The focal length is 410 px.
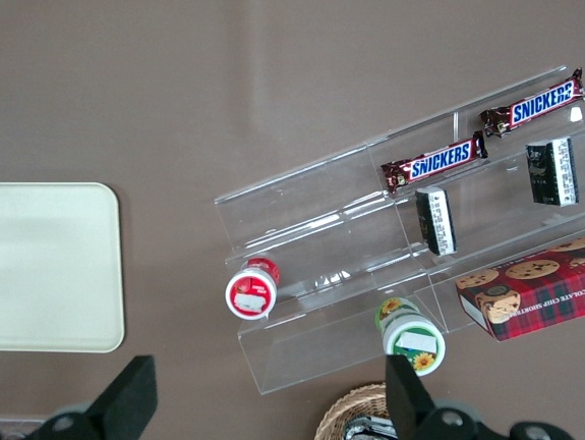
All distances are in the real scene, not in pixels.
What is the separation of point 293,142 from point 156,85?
0.208 m

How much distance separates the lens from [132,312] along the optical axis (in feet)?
2.014

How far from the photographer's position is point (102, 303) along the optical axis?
24.20 inches

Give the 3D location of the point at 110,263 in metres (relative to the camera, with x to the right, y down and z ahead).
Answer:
(-0.270, 0.064, 0.606)

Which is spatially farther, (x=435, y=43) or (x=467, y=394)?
(x=467, y=394)

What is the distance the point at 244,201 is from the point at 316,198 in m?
0.103

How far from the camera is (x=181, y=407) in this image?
2.074 feet

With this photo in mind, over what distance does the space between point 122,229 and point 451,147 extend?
465 millimetres

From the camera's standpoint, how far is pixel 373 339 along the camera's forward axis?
50.8 cm

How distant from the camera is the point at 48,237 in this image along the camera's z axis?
0.611 meters

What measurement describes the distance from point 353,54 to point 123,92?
32.5 cm

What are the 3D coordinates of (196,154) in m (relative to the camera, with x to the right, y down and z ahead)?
(-0.137, -0.094, 0.580)

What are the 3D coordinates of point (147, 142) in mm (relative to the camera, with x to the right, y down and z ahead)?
(-208, -111, 582)

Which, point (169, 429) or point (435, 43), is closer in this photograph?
point (435, 43)

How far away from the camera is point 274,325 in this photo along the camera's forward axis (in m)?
0.569

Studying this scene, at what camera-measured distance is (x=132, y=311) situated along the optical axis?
2.013ft

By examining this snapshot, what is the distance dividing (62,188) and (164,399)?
35.2cm

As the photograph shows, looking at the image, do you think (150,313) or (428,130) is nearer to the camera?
(428,130)

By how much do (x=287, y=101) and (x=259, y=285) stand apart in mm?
275

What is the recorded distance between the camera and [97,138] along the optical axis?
0.586 metres

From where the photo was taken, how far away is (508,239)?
21.83 inches
